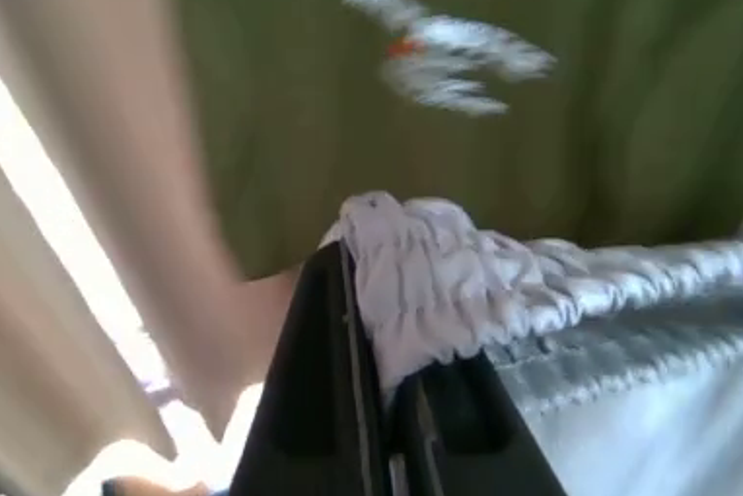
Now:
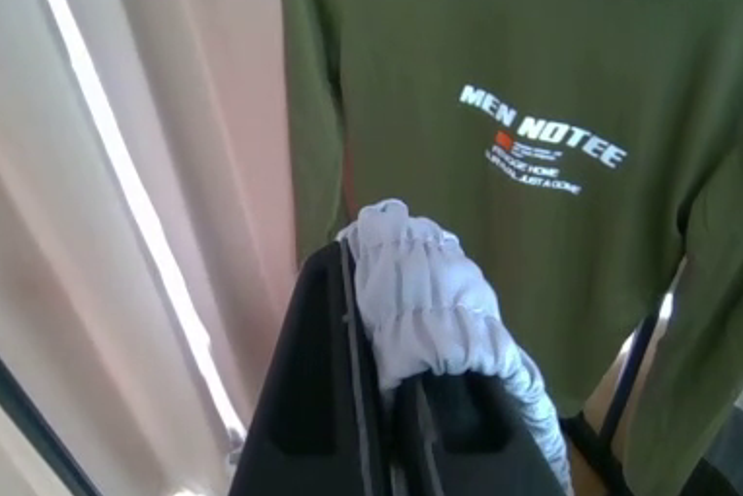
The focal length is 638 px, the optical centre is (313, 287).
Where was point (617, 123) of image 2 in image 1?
[531, 25]
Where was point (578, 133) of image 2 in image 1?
[487, 38]
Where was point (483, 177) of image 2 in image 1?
[389, 98]
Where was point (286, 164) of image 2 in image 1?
[184, 84]
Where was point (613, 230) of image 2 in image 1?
[536, 162]
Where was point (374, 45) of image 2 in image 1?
out of view
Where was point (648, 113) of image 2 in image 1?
[565, 11]
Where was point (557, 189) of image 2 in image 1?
[468, 111]
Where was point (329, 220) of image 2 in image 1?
[233, 150]
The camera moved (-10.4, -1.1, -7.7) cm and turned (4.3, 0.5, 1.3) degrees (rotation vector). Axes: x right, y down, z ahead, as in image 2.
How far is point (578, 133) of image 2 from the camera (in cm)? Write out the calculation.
In image 1: (487, 38)
Lens distortion: small
Corrected for the turn = (487, 38) rotated by (-4.3, -0.5, -1.3) degrees = (472, 89)
Parallax in x = 472 − 578 = -106 px
Pixels from centre = 472 − 313 = 159 px
Depth = (focal length × move right − pixels from centre × move ahead) ÷ parallax = (638 × (-10.4) − 159 × (-7.7)) ÷ (-106) = (-6635.2 − (-1224.3)) ÷ (-106) = -5410.9 ÷ (-106) = 51.0 cm
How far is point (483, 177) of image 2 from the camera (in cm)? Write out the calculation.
In image 1: (389, 98)
Lens distortion: small
Corrected for the turn = (389, 98) rotated by (-4.3, -0.5, -1.3) degrees = (378, 148)
Parallax in x = 378 − 483 = -105 px
Pixels from centre = 378 − 313 = 65 px
Depth = (focal length × move right − pixels from centre × move ahead) ÷ parallax = (638 × (-10.4) − 65 × (-7.7)) ÷ (-105) = (-6635.2 − (-500.5)) ÷ (-105) = -6134.7 ÷ (-105) = 58.4 cm
